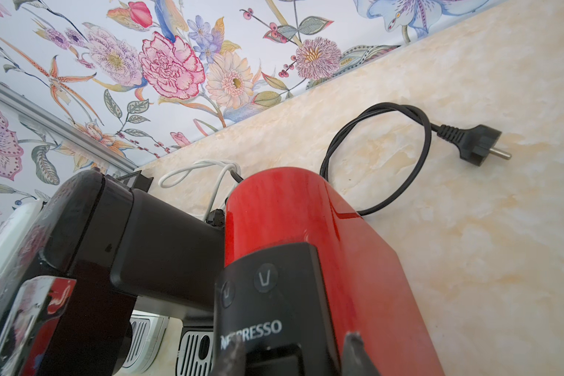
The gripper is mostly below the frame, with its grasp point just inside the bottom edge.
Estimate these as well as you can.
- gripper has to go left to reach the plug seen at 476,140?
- no
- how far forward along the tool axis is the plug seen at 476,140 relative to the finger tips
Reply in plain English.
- Looking down the gripper's axis, the fingertips are behind the plug seen at 476,140 by 19.7 centimetres.
